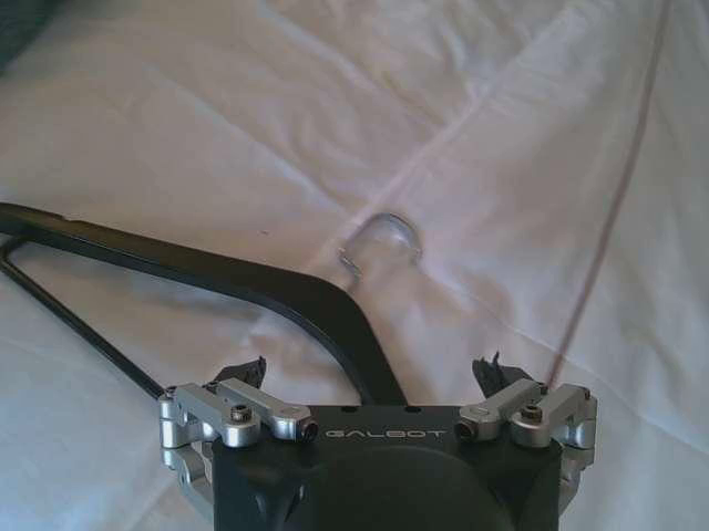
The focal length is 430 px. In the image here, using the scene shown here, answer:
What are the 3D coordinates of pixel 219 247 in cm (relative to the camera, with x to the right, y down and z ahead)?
(-10.0, -1.6, 33.7)

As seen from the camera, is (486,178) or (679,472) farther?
(486,178)

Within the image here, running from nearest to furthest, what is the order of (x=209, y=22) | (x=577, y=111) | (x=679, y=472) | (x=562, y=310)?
1. (x=679, y=472)
2. (x=562, y=310)
3. (x=209, y=22)
4. (x=577, y=111)

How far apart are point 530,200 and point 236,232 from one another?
282 mm

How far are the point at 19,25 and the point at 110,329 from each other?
281 millimetres

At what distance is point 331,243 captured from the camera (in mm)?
363

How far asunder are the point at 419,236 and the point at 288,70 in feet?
0.728

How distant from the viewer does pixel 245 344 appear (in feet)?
1.004

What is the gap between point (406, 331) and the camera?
336mm

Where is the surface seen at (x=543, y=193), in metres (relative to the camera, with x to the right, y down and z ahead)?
(0.196, -0.075, 0.435)

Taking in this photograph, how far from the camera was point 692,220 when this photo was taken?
47.8cm

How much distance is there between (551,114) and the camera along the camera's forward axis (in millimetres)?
515

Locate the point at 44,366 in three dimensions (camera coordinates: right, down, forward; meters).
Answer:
(-0.188, 0.061, 0.265)

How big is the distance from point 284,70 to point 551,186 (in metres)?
0.298

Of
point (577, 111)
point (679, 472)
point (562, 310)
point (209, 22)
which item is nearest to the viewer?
point (679, 472)

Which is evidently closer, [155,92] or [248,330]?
[248,330]

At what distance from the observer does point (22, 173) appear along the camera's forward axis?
316mm

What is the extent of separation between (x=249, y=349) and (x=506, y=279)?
0.735ft

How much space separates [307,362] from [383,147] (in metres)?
0.233

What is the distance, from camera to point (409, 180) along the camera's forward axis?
41.6cm

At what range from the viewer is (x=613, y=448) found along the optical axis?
1.020ft

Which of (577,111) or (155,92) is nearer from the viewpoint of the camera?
(155,92)

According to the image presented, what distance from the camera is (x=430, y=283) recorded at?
36.3 cm
